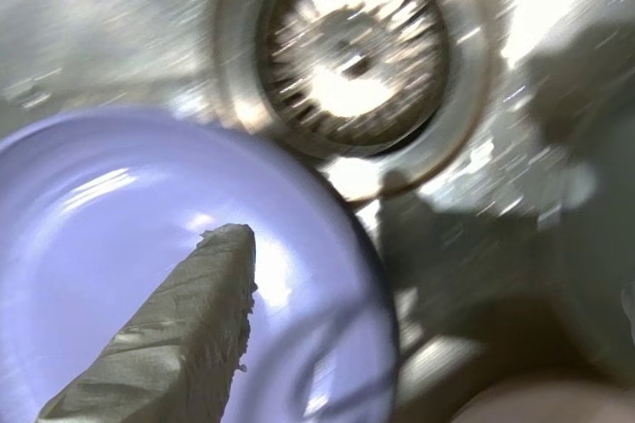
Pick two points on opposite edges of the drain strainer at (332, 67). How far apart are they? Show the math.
Real size ≈ 8.2 cm
Edge pixels: (258, 67), (448, 67)
Size in pixels = 448 - 258 = 190 px
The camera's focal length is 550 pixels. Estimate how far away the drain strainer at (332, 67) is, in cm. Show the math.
Depth = focal length * real size / size in pixels = 550 * 8.2 / 190 = 23.7 cm
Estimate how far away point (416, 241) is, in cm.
24.9
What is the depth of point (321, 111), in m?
0.240
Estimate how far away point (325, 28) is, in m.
0.231
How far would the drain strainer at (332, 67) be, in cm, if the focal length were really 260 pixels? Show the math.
Depth = focal length * real size / size in pixels = 260 * 8.2 / 190 = 11.2 cm
